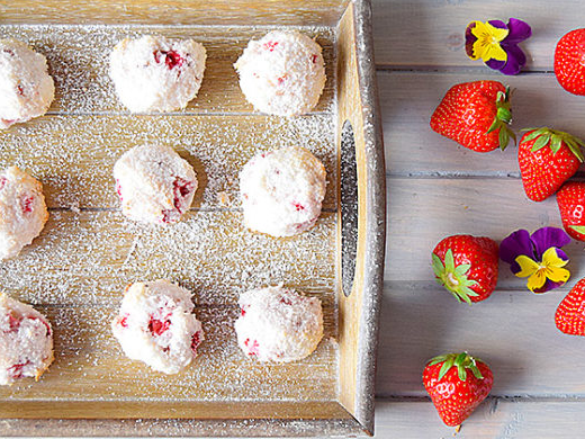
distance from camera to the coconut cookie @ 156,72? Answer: 16.1 in
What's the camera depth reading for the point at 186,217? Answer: 16.9 in
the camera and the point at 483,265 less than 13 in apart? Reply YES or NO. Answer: NO
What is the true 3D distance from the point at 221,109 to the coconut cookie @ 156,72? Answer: 1.5 in
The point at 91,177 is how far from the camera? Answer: 16.8 in
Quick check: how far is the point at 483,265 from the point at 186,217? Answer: 6.1 in
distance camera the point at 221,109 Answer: 17.0 in
